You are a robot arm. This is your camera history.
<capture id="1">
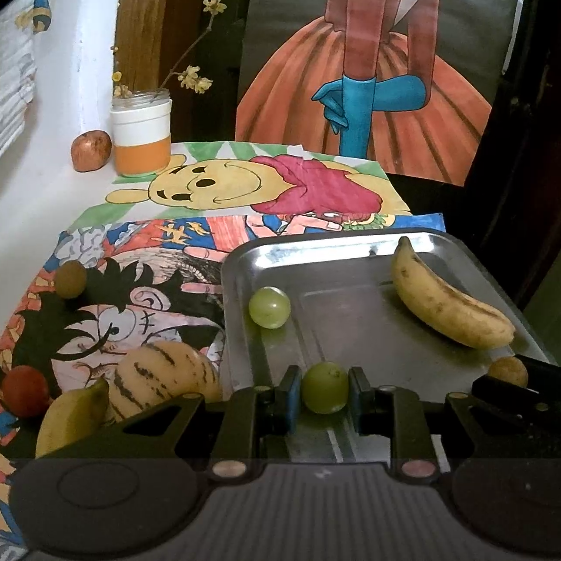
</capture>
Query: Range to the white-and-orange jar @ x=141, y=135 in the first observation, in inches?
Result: 12.5 inches
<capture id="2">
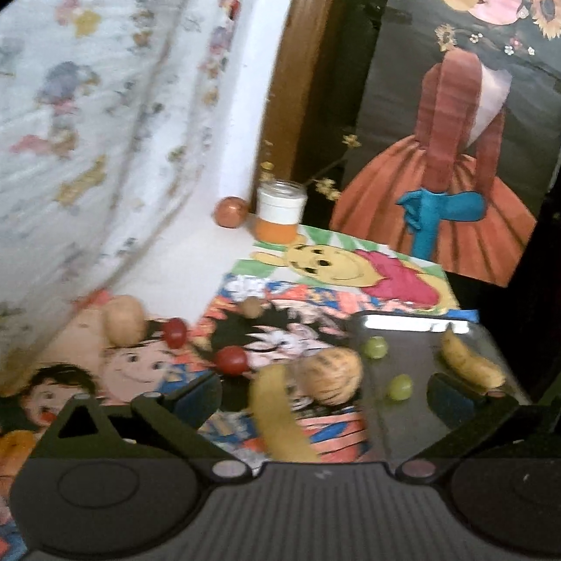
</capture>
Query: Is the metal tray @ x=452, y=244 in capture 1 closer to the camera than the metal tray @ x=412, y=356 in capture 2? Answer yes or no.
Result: Yes
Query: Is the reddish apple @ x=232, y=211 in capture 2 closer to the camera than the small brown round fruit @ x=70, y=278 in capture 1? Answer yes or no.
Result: No
